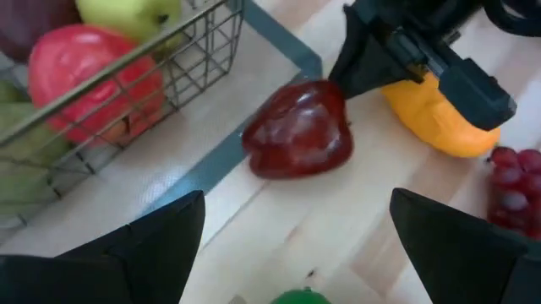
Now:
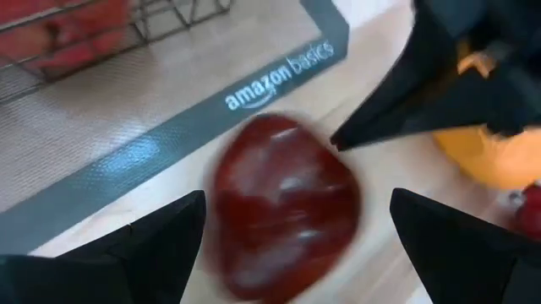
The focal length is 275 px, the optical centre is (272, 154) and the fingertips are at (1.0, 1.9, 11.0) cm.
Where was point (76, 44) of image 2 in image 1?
[137, 122]
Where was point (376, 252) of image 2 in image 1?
[372, 233]
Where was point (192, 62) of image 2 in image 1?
[210, 114]
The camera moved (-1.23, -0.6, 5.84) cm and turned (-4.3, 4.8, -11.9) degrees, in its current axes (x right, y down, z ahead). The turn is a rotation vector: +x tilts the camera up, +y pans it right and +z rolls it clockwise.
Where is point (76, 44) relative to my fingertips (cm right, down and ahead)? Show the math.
Match in image 1: (137, 122)
Lens distortion: small
Corrected for the turn = (137, 122) rotated by (4.3, -4.8, 11.9) degrees = (117, 68)
Parallax in x = 117 − 76 = 41 px
Pixels from centre = 117 − 272 = -155 px
Depth = (focal length × move right − pixels from centre × move ahead) / parallax = (275 × (-1.23) − (-155) × 5.84) / 41 = (-338.25 − (-905.2)) / 41 = 566.95 / 41 = 13.8 cm
Right of the camera ≈ -10.0 cm
Down from the camera ≈ -5.6 cm
Offset = (right, down, depth) − fingertips = (-10.0, -5.6, 13.8) − (1.0, 1.9, 11.0) = (-11.0, -7.5, 2.8) cm
Between the fingers? no
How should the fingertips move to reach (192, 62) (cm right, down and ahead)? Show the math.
Match in image 1: (210, 114)
Lens distortion: small, but there's too little parallax to triangulate reliably
Depth by eye ≈ 17.6 cm
Right of the camera = (x − centre x) × depth / focal length = (192 − 272) × 17.6 / 275 = -5.1 cm
Down from the camera = (y − centre y) × depth / focal length = (62 − 154) × 17.6 / 275 = -5.9 cm
Offset = (right, down, depth) − fingertips = (-5.1, -5.9, 17.6) − (1.0, 1.9, 11.0) = (-6.1, -7.8, 6.6) cm
Between the fingers? no
